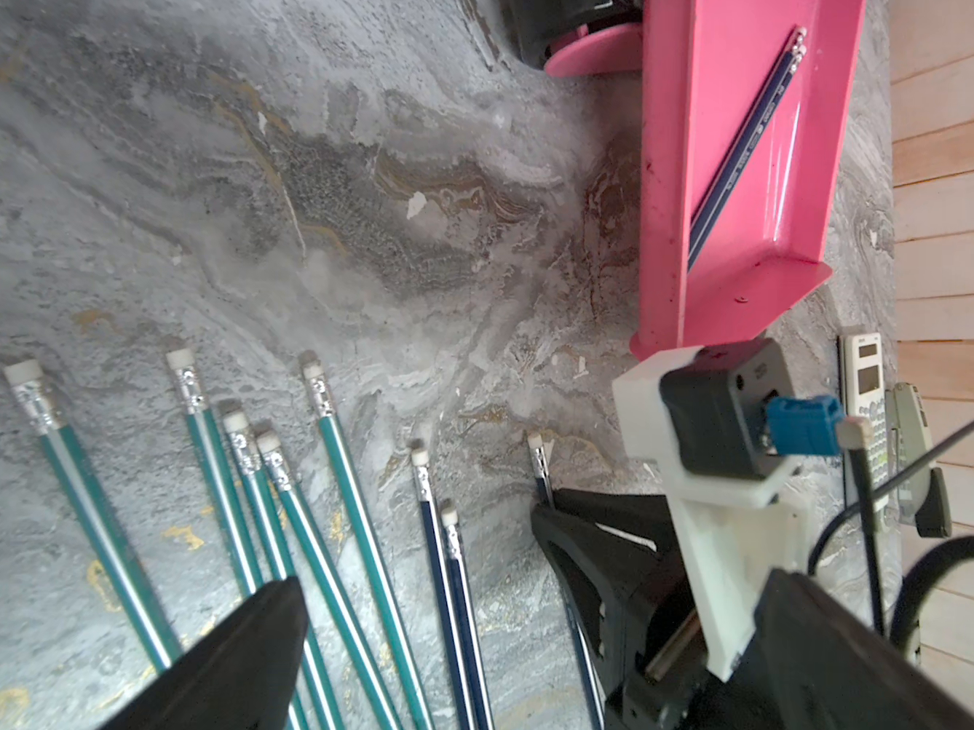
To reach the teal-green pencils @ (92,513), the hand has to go left.
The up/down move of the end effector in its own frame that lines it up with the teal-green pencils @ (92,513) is 21 millimeters down.
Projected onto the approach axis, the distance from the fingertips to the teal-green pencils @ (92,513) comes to 38 millimeters.
